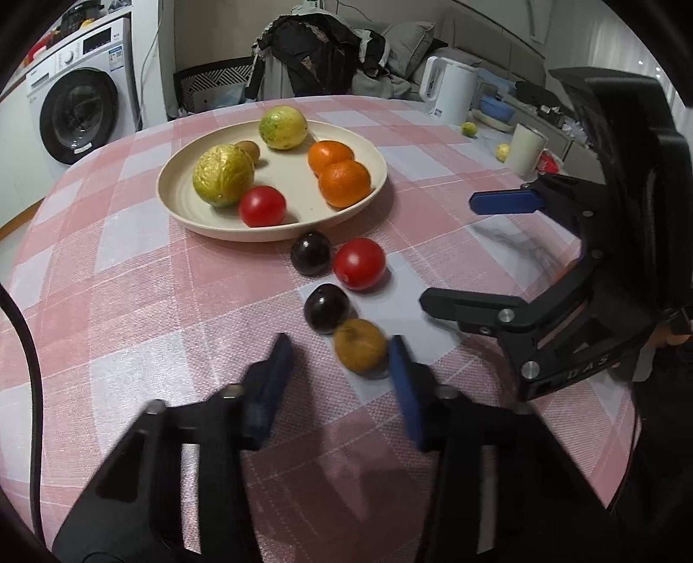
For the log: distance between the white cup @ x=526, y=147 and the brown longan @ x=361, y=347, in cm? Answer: 70.3cm.
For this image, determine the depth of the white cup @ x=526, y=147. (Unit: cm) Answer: 50.5cm.
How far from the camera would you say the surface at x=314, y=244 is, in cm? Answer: 16.2cm.
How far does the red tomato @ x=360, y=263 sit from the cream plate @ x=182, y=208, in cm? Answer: 15.4cm.
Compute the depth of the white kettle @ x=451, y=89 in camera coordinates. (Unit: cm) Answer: 72.6cm.
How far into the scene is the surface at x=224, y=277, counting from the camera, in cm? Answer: 15.3cm.
